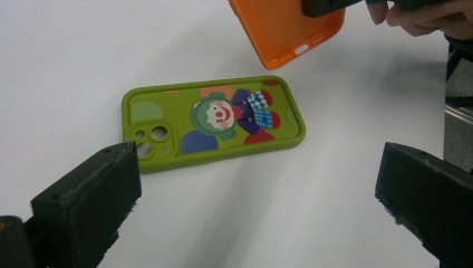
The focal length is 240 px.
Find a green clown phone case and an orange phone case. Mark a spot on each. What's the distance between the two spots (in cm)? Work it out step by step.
Green clown phone case: at (198, 123), depth ≈ 20.3 cm
Orange phone case: at (285, 34), depth ≈ 19.6 cm
Offset across the image ≈ 10.2 cm
Depth offset = 20.3 - 19.6 = 0.7 cm
Total distance = sqrt(offset across the image^2 + depth offset^2) = sqrt(10.2^2 + 0.7^2) = 10.2 cm
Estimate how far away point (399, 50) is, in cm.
31.1
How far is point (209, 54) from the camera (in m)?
0.26
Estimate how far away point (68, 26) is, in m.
0.25
